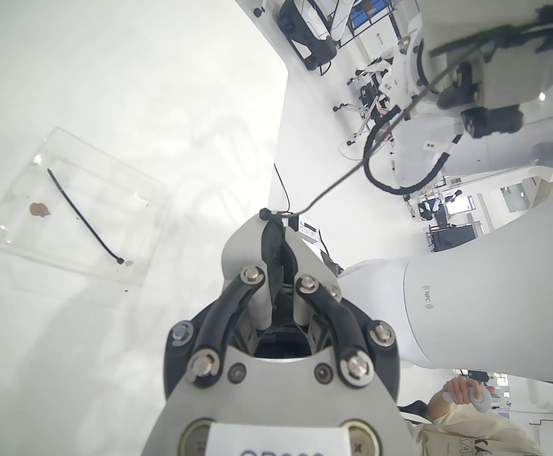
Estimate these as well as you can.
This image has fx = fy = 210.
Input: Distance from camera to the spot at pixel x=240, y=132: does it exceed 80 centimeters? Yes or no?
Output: no
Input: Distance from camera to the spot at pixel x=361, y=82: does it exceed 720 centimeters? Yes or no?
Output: no
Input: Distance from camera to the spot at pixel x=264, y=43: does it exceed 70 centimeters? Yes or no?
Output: no
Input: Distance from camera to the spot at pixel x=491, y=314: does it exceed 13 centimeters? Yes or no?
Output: yes
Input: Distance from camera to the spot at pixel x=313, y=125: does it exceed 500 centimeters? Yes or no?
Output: no
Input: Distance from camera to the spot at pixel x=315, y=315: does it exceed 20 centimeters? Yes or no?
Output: no
